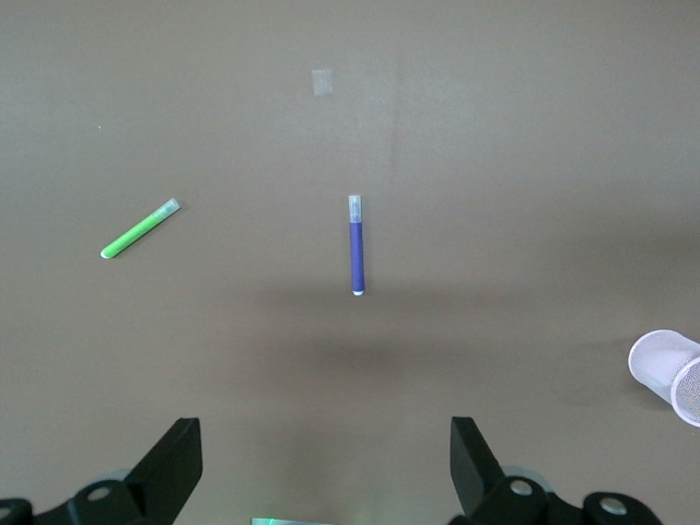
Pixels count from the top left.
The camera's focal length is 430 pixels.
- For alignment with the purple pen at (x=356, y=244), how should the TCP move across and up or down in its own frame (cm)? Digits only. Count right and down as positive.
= (1.3, -5.7)
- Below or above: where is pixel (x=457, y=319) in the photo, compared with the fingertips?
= above
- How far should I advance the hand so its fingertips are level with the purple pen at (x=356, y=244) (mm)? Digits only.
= 403
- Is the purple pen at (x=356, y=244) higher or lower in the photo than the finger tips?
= higher
